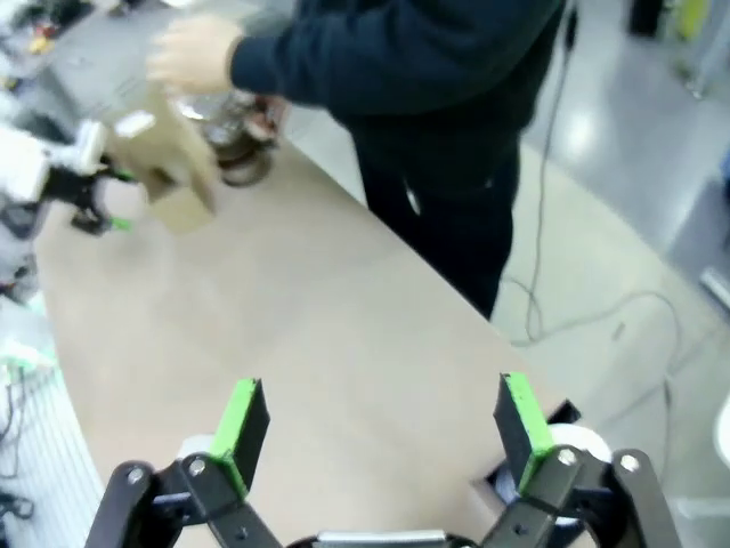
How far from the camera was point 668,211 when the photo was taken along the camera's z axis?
1.62 m

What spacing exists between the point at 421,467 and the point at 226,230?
0.48m

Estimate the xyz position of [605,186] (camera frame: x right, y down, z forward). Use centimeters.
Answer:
(114.6, -46.5, 171.9)

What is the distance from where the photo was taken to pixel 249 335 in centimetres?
58.2

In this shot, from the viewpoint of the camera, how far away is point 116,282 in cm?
66.2

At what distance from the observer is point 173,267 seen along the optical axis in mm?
657

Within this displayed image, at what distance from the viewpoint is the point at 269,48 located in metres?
0.38

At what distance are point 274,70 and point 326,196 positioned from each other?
0.31 m

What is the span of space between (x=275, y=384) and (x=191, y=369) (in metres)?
0.14

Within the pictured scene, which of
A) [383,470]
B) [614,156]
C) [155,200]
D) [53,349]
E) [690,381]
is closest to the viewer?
[383,470]

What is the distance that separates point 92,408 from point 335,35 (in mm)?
637

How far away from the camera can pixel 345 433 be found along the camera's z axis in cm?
50.1

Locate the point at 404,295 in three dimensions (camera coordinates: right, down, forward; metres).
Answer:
(0.055, 0.015, 0.578)

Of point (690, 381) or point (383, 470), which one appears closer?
point (383, 470)

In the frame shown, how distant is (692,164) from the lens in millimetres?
1731

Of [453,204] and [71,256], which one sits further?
[71,256]

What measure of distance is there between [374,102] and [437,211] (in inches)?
11.15

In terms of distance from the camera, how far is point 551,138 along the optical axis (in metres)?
1.89

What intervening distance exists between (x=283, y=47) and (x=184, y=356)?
0.45 metres

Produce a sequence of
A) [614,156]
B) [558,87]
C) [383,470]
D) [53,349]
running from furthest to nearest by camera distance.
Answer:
[558,87], [614,156], [53,349], [383,470]

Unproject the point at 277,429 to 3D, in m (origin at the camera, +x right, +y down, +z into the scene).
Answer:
(-0.114, 0.190, 0.514)

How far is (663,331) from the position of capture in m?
1.37
